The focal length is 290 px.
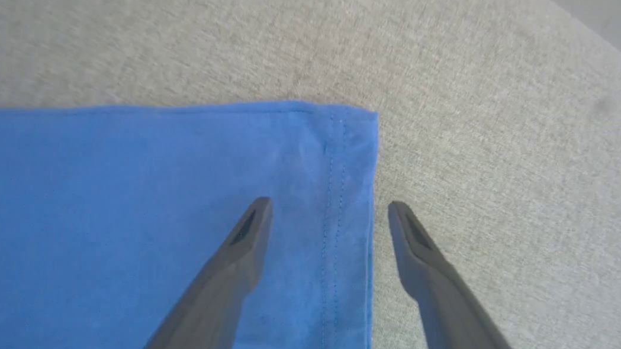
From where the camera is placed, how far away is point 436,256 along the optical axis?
0.265ft

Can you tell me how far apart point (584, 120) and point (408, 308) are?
13.6 centimetres

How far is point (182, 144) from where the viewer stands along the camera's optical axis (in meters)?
0.12

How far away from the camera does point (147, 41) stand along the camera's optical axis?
0.393ft

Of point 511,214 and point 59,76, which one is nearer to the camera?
point 59,76

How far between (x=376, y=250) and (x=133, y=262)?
0.10 m

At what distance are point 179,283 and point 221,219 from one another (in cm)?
3.1

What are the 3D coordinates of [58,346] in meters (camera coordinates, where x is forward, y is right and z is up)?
(0.116, -0.103, -0.070)

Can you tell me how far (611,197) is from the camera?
0.484 feet

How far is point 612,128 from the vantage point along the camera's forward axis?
15.0cm

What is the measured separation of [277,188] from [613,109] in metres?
0.19

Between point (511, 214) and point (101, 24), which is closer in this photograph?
point (101, 24)

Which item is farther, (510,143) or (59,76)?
(510,143)

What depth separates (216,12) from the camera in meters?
0.12

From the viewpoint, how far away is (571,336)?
0.14 m

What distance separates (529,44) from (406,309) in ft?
0.48

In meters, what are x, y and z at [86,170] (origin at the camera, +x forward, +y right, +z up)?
(0.116, -0.088, 0.002)

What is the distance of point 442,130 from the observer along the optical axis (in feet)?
0.44

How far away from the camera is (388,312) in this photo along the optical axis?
131mm

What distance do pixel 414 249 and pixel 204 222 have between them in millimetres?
83

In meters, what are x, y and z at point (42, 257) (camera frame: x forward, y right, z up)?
(0.114, -0.106, -0.033)
